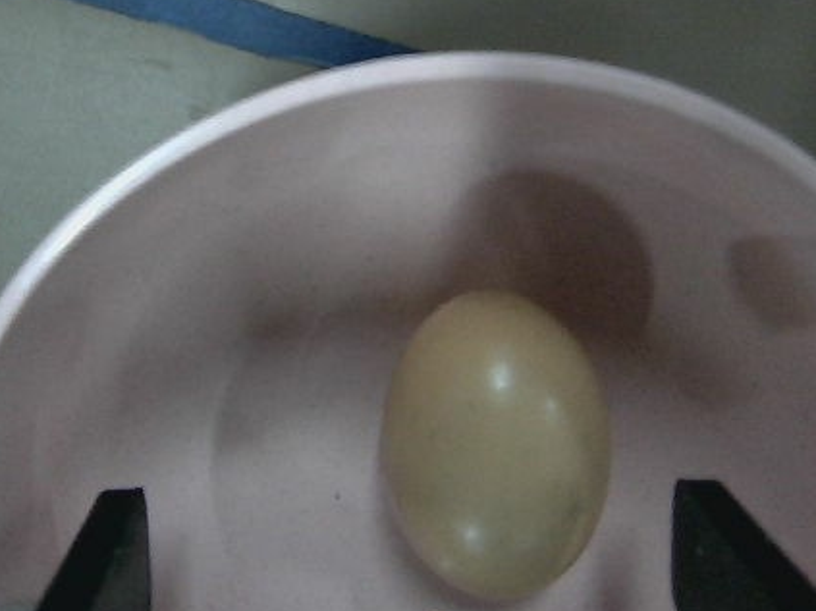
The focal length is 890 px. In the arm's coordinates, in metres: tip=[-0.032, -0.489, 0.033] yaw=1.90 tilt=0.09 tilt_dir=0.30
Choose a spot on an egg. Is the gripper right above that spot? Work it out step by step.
Egg: at (494, 430)
Spot straight below the gripper: (402, 496)
Offset right in the image: about 0.016 m
Offset up in the image: about 0.015 m
Image right, in the arm's axes = (cos(yaw), sin(yaw)) = (cos(1.90), sin(1.90)) = (-0.323, 0.946)
Image up, in the arm's axes = (-sin(yaw), cos(yaw)) = (-0.946, -0.323)
Move = offset right * image right + offset up * image up = 0.016 * (-0.323, 0.946) + 0.015 * (-0.946, -0.323) = (-0.019, 0.010) m
Goal = tip + move = (-0.032, -0.489) + (-0.019, 0.010) = (-0.051, -0.479) m
Distance to move = sqrt((-0.019)^2 + 0.010^2) = 0.021 m
Lined up (within 0.02 m)? 0.021 >= 0.02, so no
